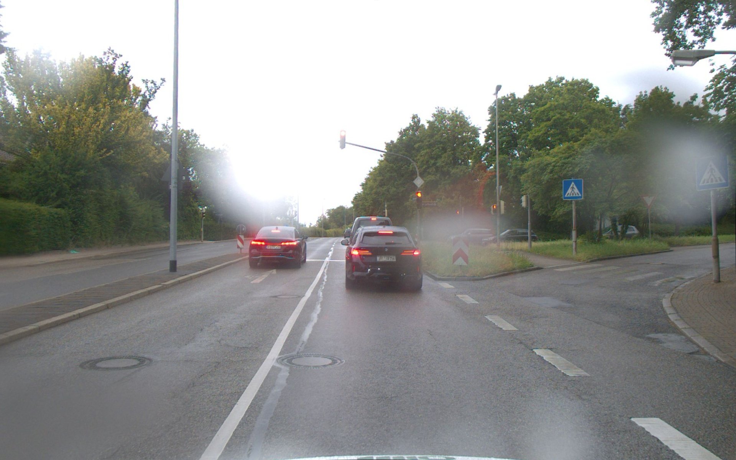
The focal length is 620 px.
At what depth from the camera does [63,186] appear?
102ft

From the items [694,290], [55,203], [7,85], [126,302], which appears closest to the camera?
[126,302]

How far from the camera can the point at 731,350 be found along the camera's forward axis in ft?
26.0

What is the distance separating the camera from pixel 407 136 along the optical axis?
77873mm

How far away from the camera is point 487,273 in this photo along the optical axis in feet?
60.5

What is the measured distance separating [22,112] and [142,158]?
7.28 meters

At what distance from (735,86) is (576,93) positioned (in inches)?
1593

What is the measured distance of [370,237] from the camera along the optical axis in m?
14.5

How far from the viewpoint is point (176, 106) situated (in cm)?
1838

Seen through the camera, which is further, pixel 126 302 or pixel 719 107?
pixel 719 107

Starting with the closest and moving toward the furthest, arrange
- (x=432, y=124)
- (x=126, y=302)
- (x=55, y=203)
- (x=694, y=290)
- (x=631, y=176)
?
(x=126, y=302) → (x=694, y=290) → (x=631, y=176) → (x=55, y=203) → (x=432, y=124)

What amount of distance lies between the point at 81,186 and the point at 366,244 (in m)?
24.5

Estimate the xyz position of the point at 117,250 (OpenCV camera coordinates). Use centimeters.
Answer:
(-1494, 133, 3612)

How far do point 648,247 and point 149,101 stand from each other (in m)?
30.2

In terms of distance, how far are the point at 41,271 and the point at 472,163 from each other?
158 feet

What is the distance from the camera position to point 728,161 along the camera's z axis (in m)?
16.1

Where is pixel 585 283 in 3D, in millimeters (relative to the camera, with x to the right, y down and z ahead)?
(5728, 1483, 16804)

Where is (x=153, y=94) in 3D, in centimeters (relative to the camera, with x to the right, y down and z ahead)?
(-1390, -790, 3900)

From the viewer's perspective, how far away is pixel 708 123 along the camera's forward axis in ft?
48.1

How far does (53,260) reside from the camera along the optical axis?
88.0ft

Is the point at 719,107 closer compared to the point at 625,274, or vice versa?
the point at 719,107

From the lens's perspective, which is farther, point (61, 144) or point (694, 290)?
point (61, 144)

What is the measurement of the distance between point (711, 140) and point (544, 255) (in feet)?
48.0
